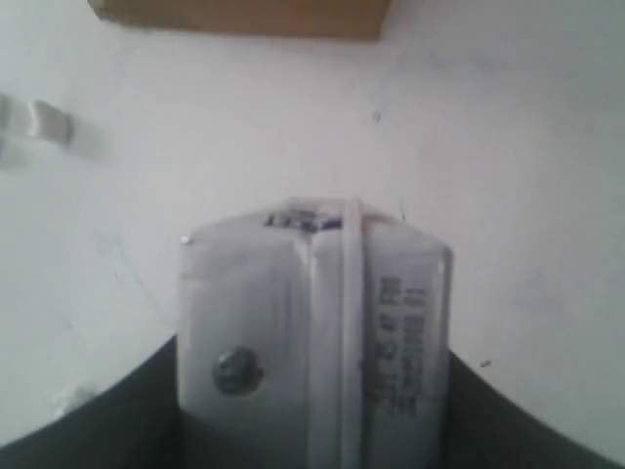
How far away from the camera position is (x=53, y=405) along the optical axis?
0.341 meters

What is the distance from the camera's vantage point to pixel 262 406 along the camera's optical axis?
72 millimetres

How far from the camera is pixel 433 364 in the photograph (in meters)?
0.073

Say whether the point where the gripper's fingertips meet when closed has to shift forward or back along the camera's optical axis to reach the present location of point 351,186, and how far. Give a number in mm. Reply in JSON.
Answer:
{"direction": "forward", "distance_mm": 202}

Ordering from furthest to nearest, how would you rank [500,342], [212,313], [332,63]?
[332,63] → [500,342] → [212,313]

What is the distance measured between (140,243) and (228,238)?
0.292m

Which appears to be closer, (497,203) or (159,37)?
(497,203)

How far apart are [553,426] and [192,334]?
288 millimetres

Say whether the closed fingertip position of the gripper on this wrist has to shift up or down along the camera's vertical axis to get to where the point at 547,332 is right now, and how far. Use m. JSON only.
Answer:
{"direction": "down", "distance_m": 0.040}

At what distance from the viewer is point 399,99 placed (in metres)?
0.321

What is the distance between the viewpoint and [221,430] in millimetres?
68

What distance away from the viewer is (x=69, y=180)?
0.358m

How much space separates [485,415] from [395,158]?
0.257 m

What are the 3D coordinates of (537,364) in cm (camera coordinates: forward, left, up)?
(29.1, -13.6, -9.1)

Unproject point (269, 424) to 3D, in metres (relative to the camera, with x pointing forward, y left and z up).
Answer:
(0.070, 0.006, -0.030)

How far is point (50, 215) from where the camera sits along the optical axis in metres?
0.358

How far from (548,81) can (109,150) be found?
303 millimetres

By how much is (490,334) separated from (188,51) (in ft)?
0.924

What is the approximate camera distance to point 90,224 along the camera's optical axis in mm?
352

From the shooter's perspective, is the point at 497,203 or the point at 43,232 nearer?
the point at 497,203

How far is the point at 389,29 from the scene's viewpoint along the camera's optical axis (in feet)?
1.070

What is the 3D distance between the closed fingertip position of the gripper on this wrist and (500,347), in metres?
0.216

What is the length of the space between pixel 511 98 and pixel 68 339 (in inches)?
13.48

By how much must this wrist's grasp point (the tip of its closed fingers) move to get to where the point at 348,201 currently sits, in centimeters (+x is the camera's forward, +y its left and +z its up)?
(20.0, -2.5, 4.0)

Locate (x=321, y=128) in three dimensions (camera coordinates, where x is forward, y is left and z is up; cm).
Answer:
(32.9, -0.7, 5.8)

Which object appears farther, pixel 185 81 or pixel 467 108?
pixel 185 81

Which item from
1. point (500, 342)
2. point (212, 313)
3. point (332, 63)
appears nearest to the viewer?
point (212, 313)
